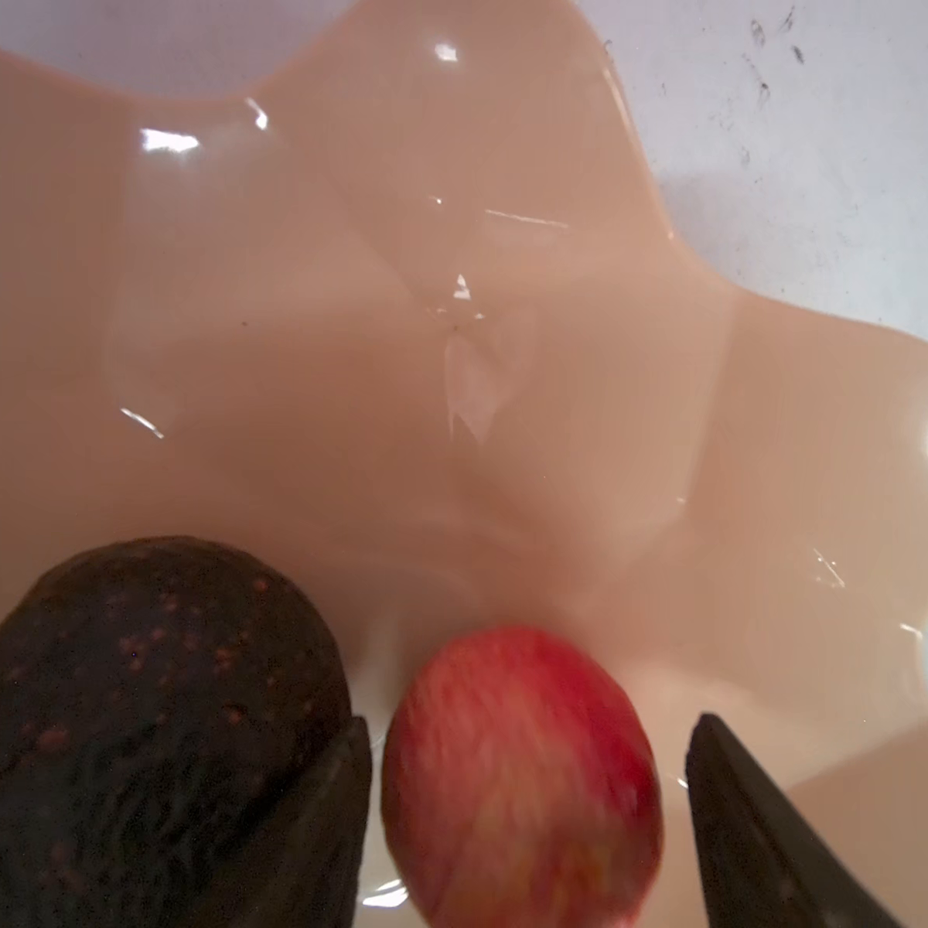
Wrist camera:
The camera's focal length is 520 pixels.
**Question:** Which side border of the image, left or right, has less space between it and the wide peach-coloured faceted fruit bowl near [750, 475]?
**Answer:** Right

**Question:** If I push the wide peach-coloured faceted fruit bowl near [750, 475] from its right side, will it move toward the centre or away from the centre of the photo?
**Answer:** Toward the centre

